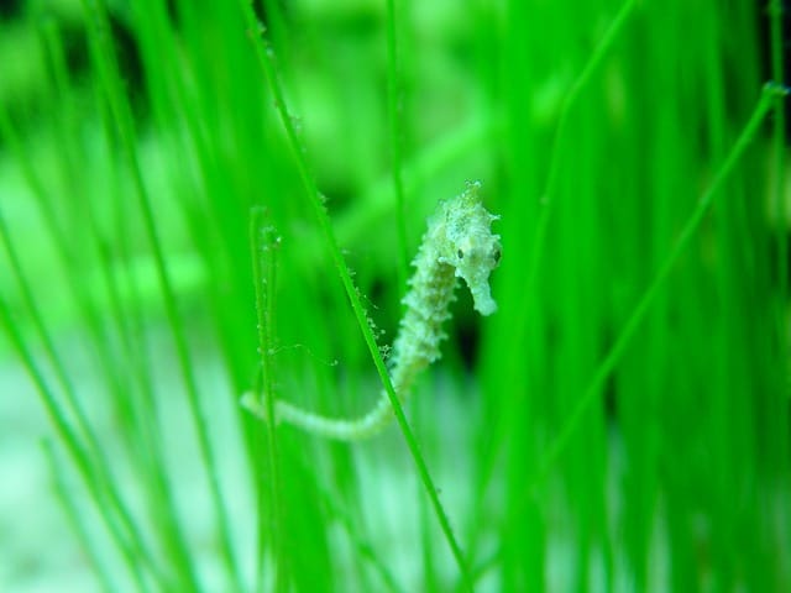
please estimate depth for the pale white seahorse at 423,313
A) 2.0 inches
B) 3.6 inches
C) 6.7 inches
B) 3.6 inches
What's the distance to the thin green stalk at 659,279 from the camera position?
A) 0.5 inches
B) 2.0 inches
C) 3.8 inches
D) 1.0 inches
C) 3.8 inches
